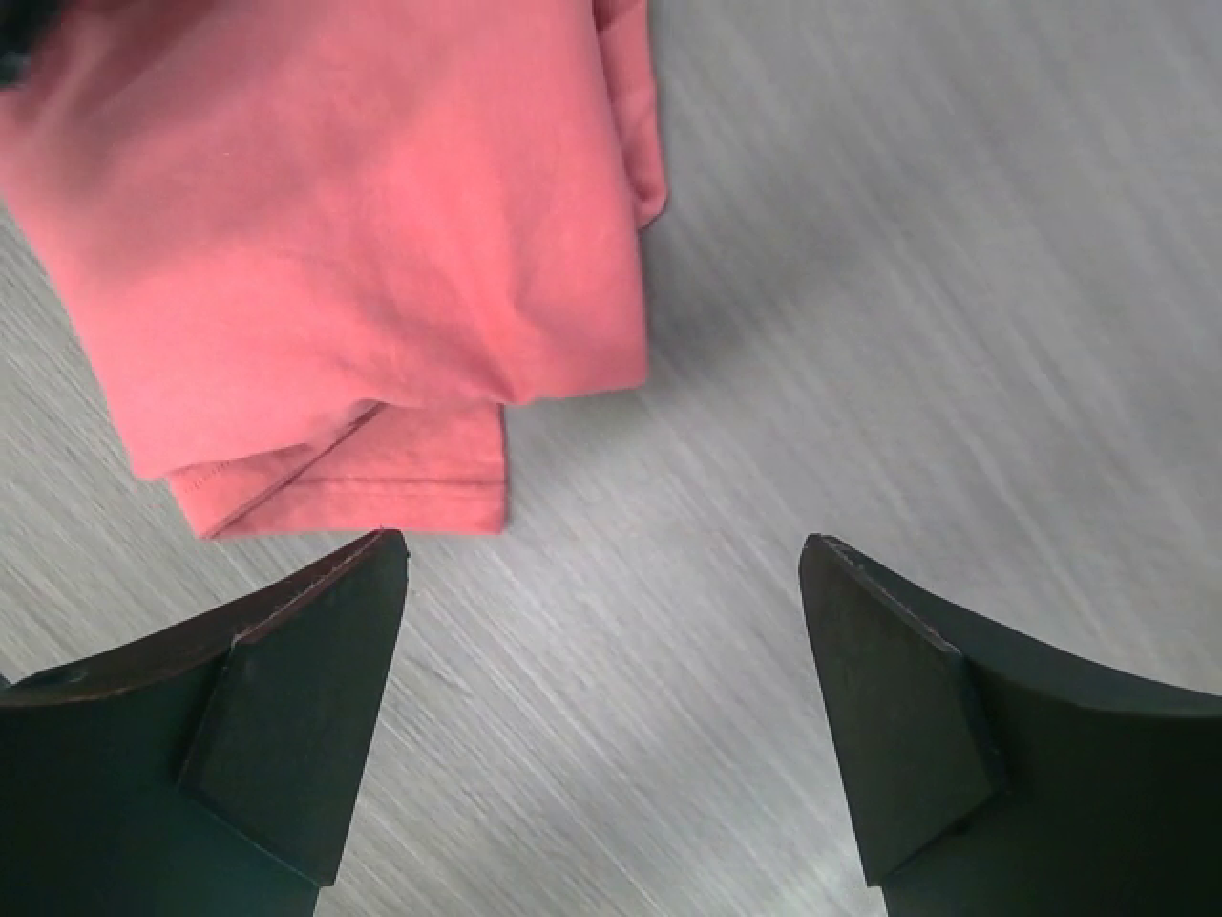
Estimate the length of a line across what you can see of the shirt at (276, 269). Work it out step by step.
Actual size ≈ 18.8 cm
Edge pixels: (46, 269), (640, 269)
Size in the image = 640 - 46 = 594 px
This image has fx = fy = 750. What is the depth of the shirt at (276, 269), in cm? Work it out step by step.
Distance from the camera = focal length * actual size / size in the image = 750 * 18.8 / 594 = 23.7 cm
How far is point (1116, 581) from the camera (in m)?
0.29
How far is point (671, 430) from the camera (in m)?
0.28
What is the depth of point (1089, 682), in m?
0.07
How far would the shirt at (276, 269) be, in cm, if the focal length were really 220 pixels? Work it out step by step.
Distance from the camera = focal length * actual size / size in the image = 220 * 18.8 / 594 = 7.0 cm
